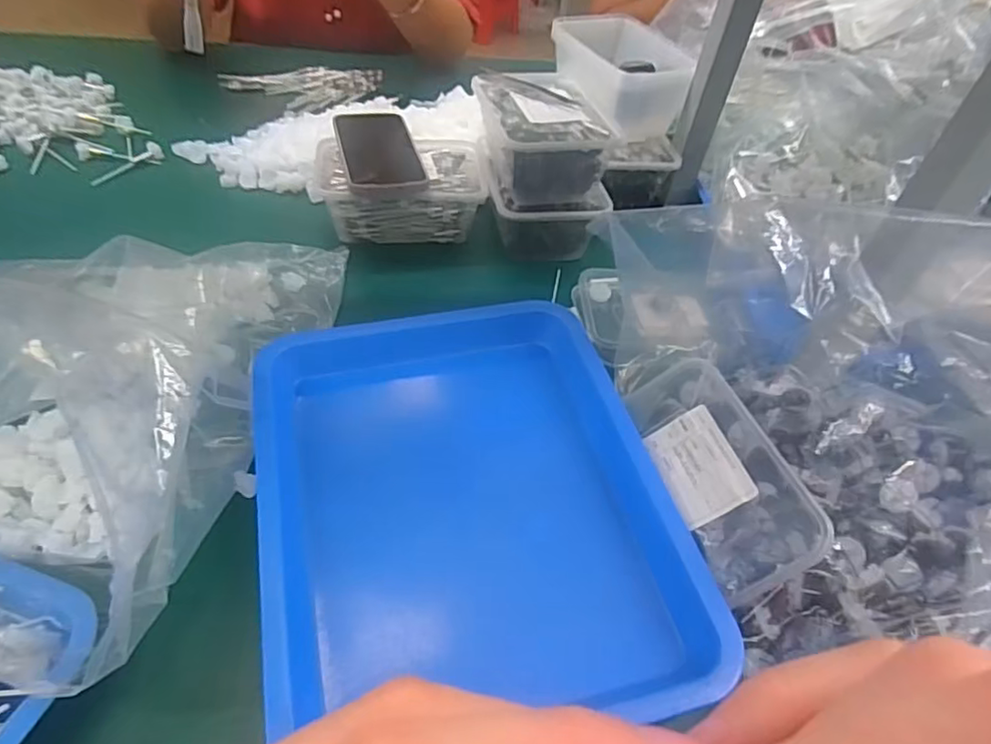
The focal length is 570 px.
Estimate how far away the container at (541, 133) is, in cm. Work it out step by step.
Opposite edges: (485, 138), (612, 138)
Real size ≈ 13.0 cm
Apparent size = 612 - 485 = 127 px
Depth = focal length * real size / apparent size = 570 * 13.0 / 127 = 58.3 cm
